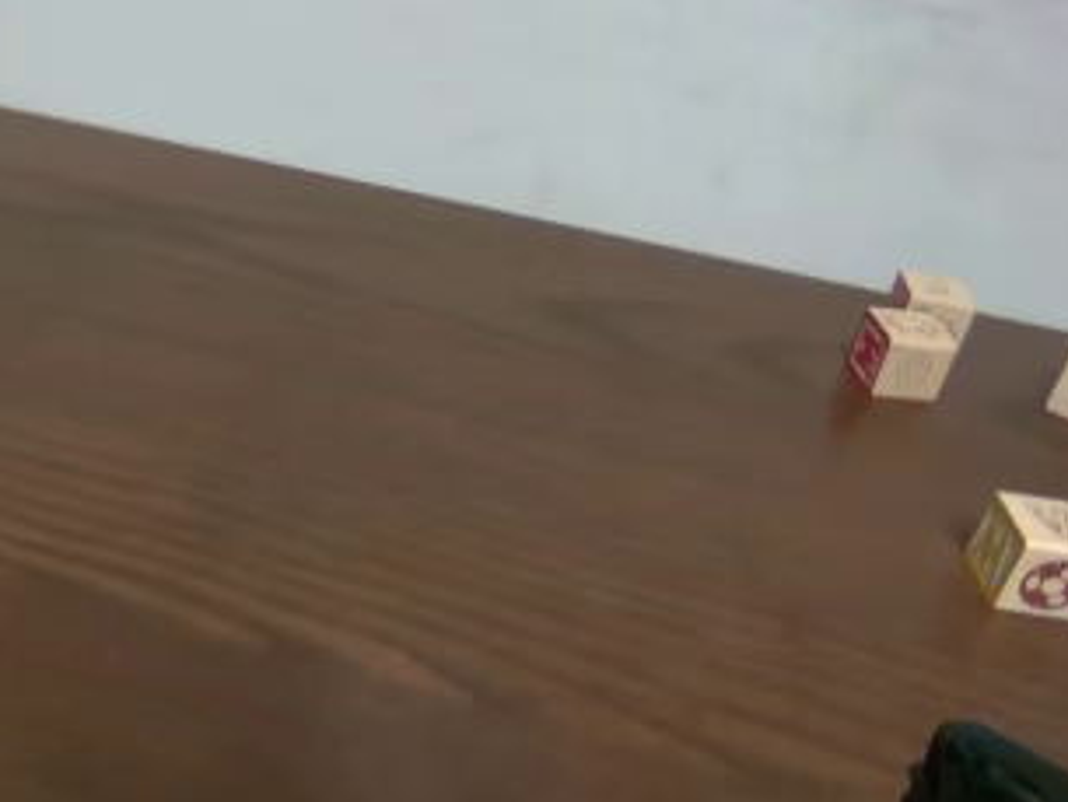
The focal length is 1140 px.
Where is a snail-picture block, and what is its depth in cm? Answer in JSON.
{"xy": [901, 344], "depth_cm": 48.5}
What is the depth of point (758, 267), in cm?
60.5
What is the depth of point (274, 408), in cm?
44.0
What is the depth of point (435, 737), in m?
0.31
